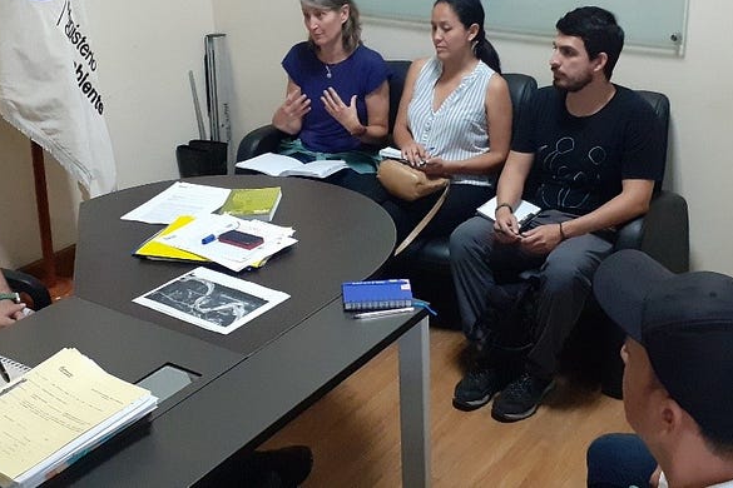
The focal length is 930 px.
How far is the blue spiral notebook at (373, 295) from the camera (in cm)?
194.5
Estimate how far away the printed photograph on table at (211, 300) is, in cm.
197.9
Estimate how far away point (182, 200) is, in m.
2.549
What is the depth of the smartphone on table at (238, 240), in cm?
225.0
